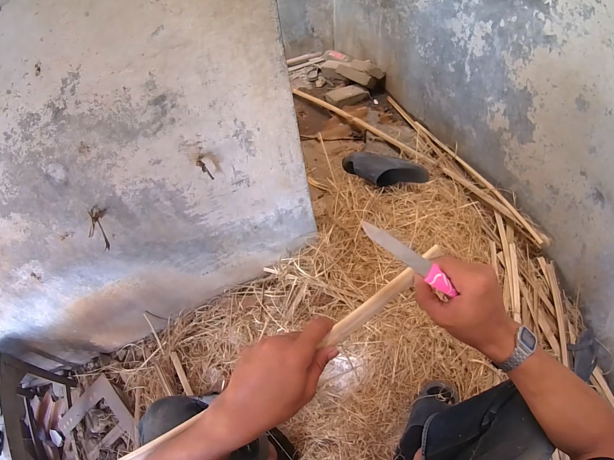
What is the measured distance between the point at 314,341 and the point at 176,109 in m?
0.388

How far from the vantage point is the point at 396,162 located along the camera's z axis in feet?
2.850

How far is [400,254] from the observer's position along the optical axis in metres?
0.261

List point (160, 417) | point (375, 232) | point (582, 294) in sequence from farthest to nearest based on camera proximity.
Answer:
point (582, 294) > point (160, 417) > point (375, 232)

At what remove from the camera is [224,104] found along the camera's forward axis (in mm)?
440

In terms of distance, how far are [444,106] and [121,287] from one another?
128.1cm

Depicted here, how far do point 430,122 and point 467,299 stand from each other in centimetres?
112.0

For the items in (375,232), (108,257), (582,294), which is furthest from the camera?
(582,294)

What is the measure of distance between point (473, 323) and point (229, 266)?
669 millimetres

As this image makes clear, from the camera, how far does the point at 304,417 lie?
0.704 meters

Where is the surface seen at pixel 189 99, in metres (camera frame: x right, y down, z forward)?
(-0.186, -0.201, 0.406)

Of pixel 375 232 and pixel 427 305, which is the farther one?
pixel 427 305

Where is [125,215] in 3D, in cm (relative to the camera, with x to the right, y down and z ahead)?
(-36.4, -3.2, 51.7)

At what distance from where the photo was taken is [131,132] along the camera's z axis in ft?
1.314

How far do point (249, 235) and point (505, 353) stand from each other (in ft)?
2.028

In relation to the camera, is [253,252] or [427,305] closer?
[427,305]

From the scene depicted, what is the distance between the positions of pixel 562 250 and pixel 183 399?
1075mm

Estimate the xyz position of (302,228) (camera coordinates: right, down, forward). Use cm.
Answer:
(-1.2, -0.4, 80.3)

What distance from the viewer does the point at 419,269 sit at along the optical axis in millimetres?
274

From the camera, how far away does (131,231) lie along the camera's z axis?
55.7 cm

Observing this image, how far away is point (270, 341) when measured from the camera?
10.92 inches

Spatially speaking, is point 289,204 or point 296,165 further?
point 289,204

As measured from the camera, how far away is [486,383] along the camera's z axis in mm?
634
